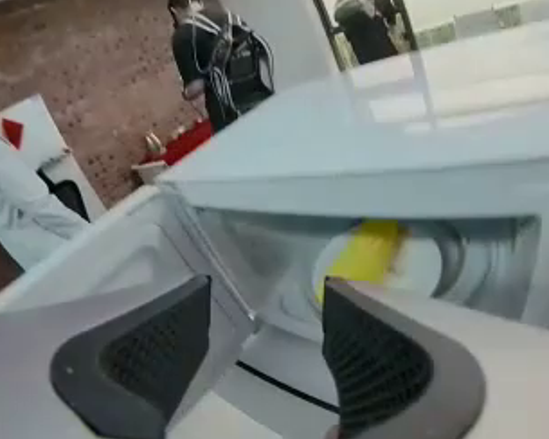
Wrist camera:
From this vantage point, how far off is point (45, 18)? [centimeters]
About 147.4 cm
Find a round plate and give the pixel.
(447, 263)
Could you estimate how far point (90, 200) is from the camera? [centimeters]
About 155.0 cm
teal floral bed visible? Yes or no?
No
